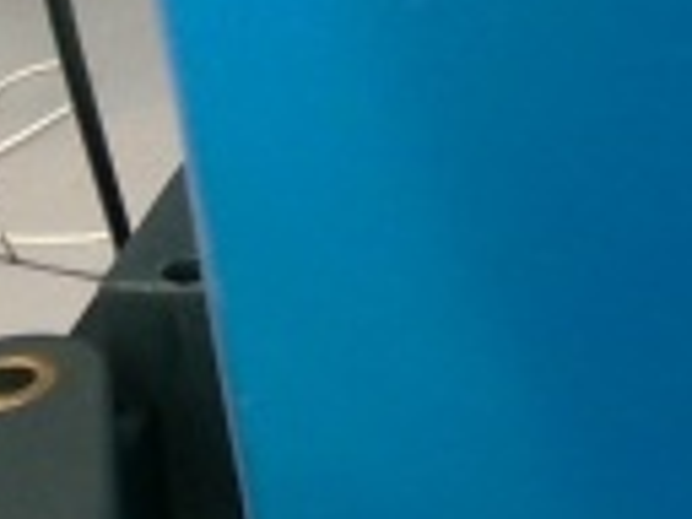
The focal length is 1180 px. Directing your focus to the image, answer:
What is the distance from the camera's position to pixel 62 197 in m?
1.716

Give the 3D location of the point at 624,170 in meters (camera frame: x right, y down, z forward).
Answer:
(0.012, -0.004, 0.048)

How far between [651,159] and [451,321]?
0.040 feet

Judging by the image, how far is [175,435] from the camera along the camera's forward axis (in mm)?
85

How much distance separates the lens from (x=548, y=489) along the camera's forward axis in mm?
59

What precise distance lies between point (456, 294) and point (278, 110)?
0.038 feet

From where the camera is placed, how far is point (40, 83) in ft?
6.530

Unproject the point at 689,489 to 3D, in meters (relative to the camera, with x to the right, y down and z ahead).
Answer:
(0.017, 0.011, 0.057)

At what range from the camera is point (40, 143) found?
183.6cm

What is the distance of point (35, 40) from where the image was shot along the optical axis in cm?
210.8

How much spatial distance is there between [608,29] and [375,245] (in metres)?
0.015

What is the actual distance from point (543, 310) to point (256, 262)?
1.3cm

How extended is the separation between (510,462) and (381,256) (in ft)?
0.043

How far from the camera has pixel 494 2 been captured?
0.146ft

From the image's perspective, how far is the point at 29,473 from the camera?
0.235ft

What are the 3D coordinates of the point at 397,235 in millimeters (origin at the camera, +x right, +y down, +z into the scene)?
(2, -1, 52)

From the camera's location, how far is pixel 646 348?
5.3 cm
